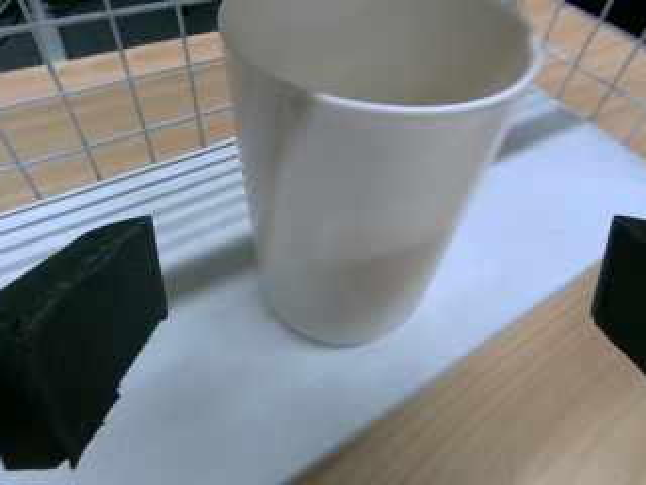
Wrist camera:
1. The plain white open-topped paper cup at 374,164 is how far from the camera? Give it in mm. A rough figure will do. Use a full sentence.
Along the camera's viewing axis, the plain white open-topped paper cup at 374,164 is 91 mm out.
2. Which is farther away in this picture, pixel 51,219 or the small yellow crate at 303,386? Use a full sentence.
This image doesn't seem to have a small yellow crate in it.
